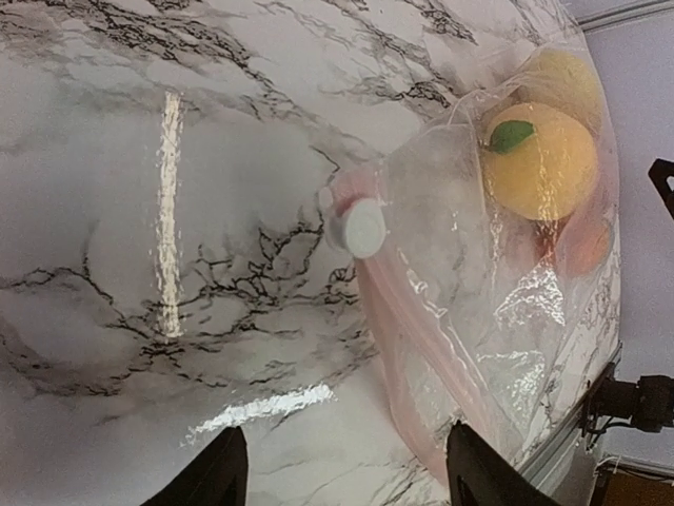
Input: Suppose the gripper slides to the right. Is it moving away from the bag at (478, 232)? (yes/no)
Output: No
Input: If the gripper moves right, does it get farther from the yellow fruit at (541, 179)? (yes/no)
Output: No
Input: Retreating from the yellow fruit at (541, 179): gripper down or up in the image?
Output: Down
